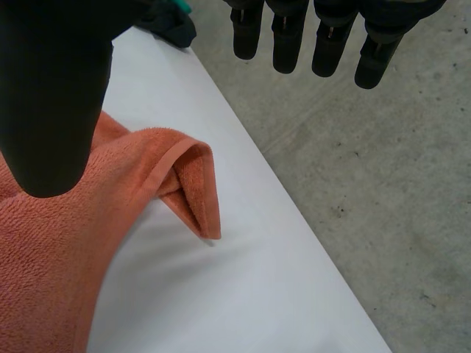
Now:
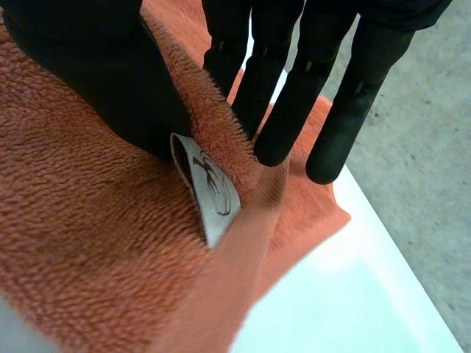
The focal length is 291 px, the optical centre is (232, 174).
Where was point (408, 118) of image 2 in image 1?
[364, 213]
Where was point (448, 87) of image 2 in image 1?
[389, 193]
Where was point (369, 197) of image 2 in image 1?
[342, 272]
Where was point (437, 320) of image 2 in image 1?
out of view
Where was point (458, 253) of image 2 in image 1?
[408, 317]
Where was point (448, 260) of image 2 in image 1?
[402, 322]
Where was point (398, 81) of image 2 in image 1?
[355, 186]
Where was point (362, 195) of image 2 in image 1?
[336, 271]
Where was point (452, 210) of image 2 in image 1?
[401, 284]
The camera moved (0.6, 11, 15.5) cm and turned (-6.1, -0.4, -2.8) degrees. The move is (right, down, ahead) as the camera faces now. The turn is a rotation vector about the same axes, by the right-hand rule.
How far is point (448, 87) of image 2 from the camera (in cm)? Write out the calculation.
Match in image 1: (389, 193)
Lens distortion: small
With the camera's turn undone = (389, 193) rotated by (6.1, 0.4, 2.8) degrees = (391, 170)
Disparity in y = 170 - 87 = 83 px
Pixels from centre = 170 - 174 = -4 px
Depth = (focal length * move down - pixels from centre * move ahead) / disparity = (291 * 11 - (-4) * 15.5) / 83 = (3201 - (-62)) / 83 = 3263 / 83 = 39.3 cm
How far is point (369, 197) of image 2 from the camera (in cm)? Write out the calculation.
Match in image 1: (342, 272)
Lens distortion: small
With the camera's turn undone = (342, 272) rotated by (6.1, 0.4, 2.8) degrees = (337, 244)
Disparity in y = 244 - 197 = 47 px
Pixels from centre = 244 - 174 = 70 px
Depth = (focal length * move down - pixels from centre * move ahead) / disparity = (291 * 11 - 70 * 15.5) / 47 = (3201 - 1085) / 47 = 2116 / 47 = 45.0 cm
